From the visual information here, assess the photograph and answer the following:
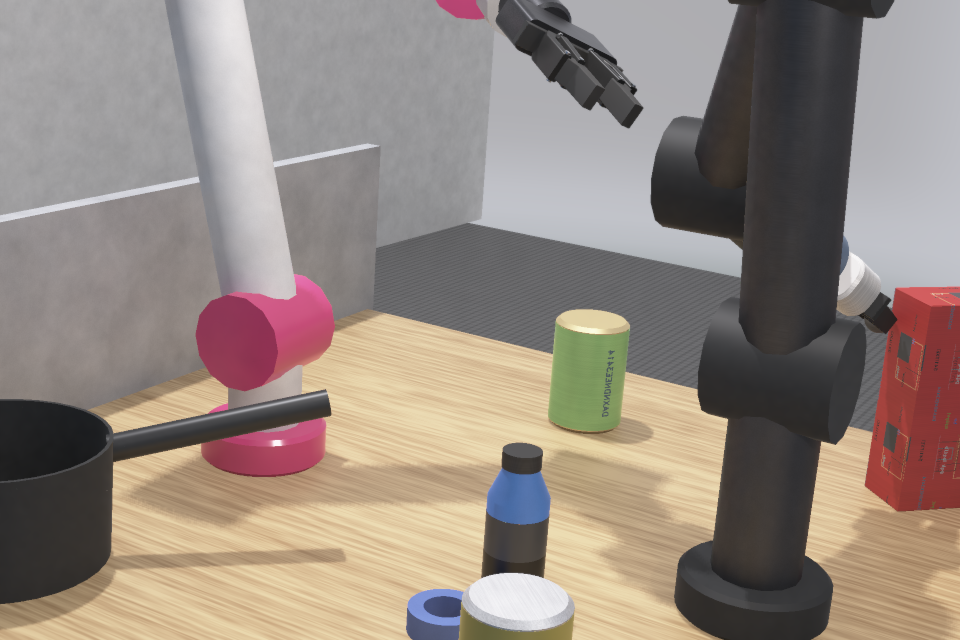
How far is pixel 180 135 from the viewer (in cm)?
477.2

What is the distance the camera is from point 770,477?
3.378 ft

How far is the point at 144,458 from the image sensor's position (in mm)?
1301

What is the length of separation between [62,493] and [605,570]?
42.2 cm

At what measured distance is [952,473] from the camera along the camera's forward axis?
4.272ft

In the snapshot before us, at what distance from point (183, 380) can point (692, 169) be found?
65.2 cm

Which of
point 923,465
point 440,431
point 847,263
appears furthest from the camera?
point 440,431

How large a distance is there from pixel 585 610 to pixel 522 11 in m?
0.468

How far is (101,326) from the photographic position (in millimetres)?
1399

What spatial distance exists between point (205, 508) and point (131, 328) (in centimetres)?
29.7

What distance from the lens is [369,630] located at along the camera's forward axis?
1.031 metres

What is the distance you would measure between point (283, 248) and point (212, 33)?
194 mm

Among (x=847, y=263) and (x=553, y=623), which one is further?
(x=847, y=263)

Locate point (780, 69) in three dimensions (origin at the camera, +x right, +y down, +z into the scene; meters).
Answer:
(0.191, -0.159, 0.916)

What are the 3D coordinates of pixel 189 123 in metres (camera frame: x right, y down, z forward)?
(-0.252, -0.170, 1.247)

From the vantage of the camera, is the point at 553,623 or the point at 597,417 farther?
the point at 597,417

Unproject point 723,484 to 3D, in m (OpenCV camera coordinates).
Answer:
(0.179, 0.121, 1.060)

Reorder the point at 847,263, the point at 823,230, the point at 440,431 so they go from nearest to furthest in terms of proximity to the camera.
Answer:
the point at 823,230 → the point at 847,263 → the point at 440,431

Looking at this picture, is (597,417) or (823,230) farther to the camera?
(597,417)

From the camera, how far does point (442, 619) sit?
3.327 feet

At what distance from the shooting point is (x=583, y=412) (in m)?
1.423

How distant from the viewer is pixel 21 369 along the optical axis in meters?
1.321

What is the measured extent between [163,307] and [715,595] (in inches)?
26.98
